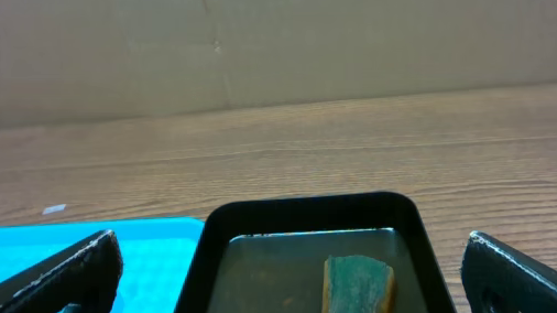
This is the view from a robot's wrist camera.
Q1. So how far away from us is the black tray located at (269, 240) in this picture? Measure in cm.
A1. 34.4

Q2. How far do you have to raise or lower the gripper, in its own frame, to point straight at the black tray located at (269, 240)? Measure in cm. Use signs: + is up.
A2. -17.9

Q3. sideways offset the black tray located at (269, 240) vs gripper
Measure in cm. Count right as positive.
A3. -2.1

